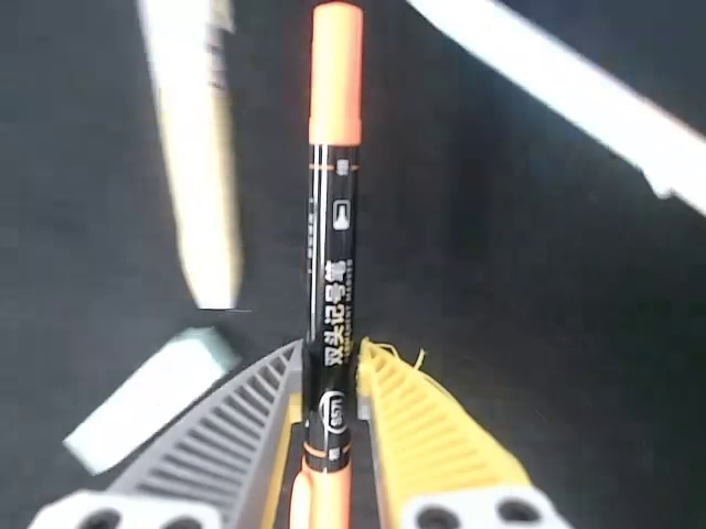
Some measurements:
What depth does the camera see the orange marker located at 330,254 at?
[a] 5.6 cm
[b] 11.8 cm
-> [b] 11.8 cm
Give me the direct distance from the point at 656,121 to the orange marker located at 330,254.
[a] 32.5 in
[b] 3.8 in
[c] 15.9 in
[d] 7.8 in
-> [b] 3.8 in
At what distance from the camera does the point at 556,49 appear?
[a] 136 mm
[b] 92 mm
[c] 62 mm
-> [a] 136 mm
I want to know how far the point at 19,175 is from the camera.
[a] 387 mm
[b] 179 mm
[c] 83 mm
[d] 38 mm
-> [b] 179 mm
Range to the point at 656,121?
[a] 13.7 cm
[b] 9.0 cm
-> [a] 13.7 cm
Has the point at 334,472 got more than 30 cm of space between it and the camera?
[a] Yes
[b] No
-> [b] No
